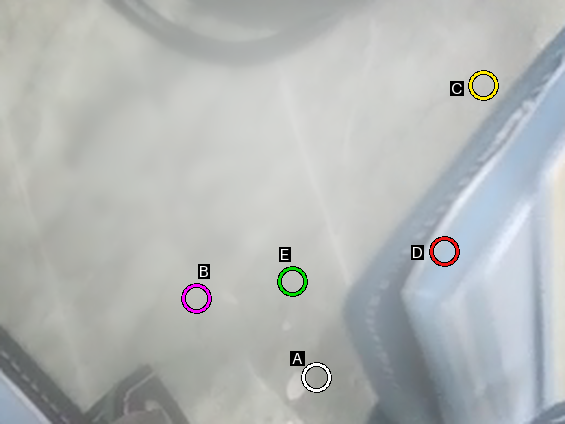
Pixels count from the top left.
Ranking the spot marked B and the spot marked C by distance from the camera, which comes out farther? The spot marked C.
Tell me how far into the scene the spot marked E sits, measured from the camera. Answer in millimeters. 246 millimeters.
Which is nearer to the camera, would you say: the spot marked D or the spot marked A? The spot marked D.
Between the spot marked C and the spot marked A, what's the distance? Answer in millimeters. 117 millimeters.
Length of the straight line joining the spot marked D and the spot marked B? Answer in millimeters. 100 millimeters.
